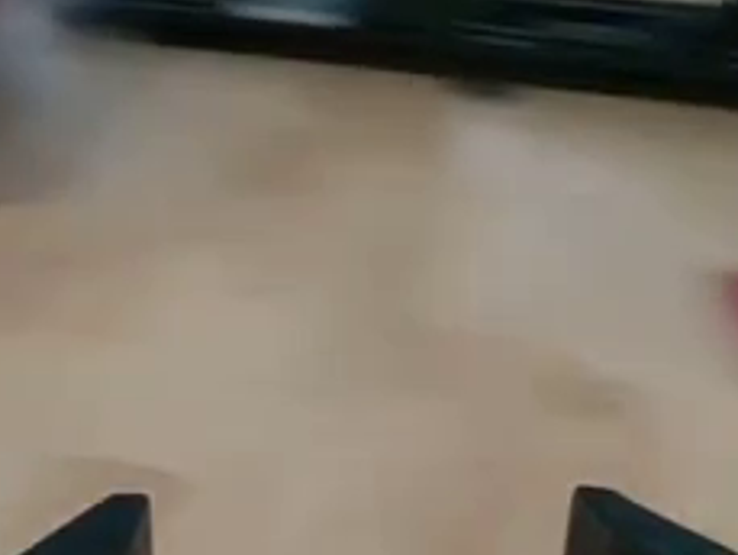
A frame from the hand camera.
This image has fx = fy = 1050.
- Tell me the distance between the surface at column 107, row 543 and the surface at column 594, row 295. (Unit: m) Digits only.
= 0.329
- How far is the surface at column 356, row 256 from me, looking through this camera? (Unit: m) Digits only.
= 0.413
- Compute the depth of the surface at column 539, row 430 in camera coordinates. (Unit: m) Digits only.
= 0.342
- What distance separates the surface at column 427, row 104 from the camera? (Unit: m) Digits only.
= 0.512
